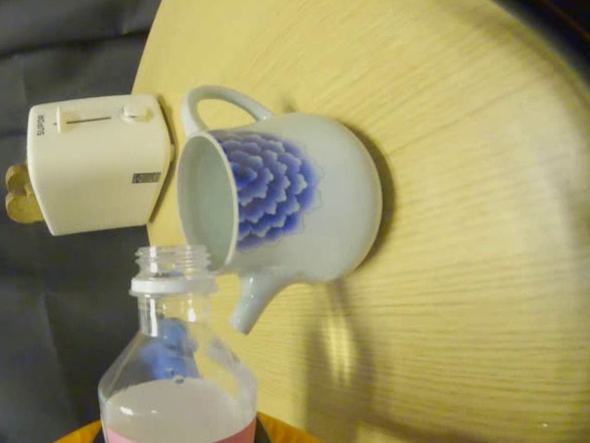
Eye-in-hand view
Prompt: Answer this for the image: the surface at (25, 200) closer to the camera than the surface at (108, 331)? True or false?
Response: true

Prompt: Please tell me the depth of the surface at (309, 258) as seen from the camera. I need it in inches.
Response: 4.9

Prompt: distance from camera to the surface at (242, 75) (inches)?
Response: 8.2

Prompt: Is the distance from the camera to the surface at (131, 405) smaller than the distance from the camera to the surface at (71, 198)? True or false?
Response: true

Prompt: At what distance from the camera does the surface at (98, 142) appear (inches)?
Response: 10.8

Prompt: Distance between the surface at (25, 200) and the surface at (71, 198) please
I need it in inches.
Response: 3.1

